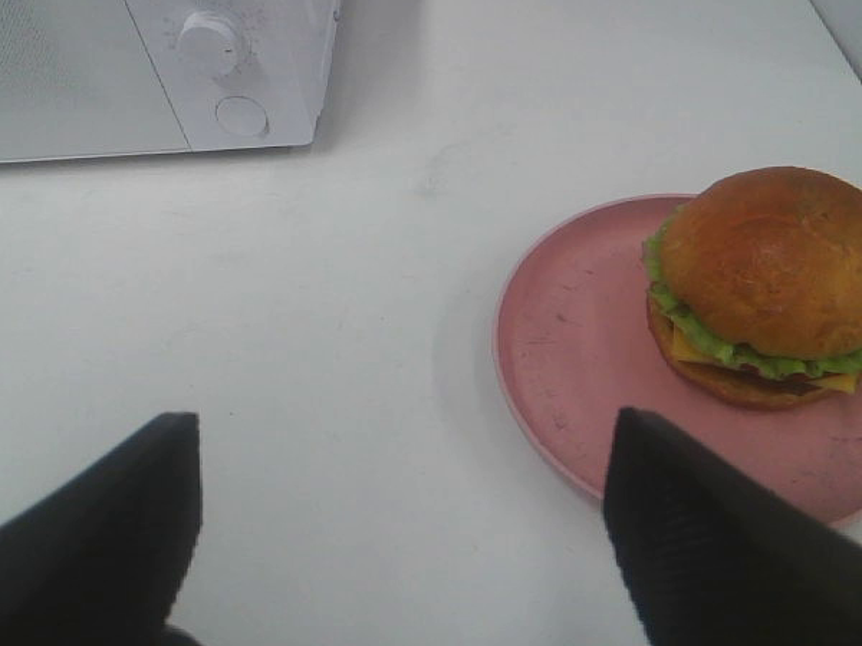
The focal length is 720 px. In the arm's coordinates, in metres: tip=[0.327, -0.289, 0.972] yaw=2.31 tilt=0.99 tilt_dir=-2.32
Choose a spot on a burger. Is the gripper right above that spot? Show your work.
Burger: pixel (763, 283)
Spot straight below the gripper: below the image
Offset right in the image ~ 0.142 m
Offset up in the image ~ 0.132 m
Image right, in the arm's axes = (cos(yaw), sin(yaw)) = (cos(2.31), sin(2.31)) = (-0.674, 0.739)
Image up, in the arm's axes = (-sin(yaw), cos(yaw)) = (-0.739, -0.674)
Move = offset right * image right + offset up * image up = 0.142 * (-0.674, 0.739) + 0.132 * (-0.739, -0.674) = (-0.193, 0.016) m
Goal = tip + move = (0.327, -0.289) + (-0.193, 0.016) = (0.134, -0.273) m
Distance to move = sqrt((-0.193)**2 + 0.016**2) = 0.194 m
Lined up (within 0.02 m)? 0.194 >= 0.02, so no
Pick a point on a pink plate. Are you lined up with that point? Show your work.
Pink plate: pixel (575, 335)
Spot straight below the gripper: below the image
Offset right in the image ~ 0.077 m
Offset up in the image ~ 0.165 m
Image right, in the arm's axes = (cos(yaw), sin(yaw)) = (cos(2.31), sin(2.31)) = (-0.674, 0.739)
Image up, in the arm's axes = (-sin(yaw), cos(yaw)) = (-0.739, -0.674)
Move = offset right * image right + offset up * image up = 0.077 * (-0.674, 0.739) + 0.165 * (-0.739, -0.674) = (-0.174, -0.054) m
Goal = tip + move = (0.327, -0.289) + (-0.174, -0.054) = (0.153, -0.343) m
Distance to move = sqrt((-0.174)**2 + (-0.054)**2) = 0.182 m
Lined up (within 0.02 m)? 0.182 >= 0.02, so no
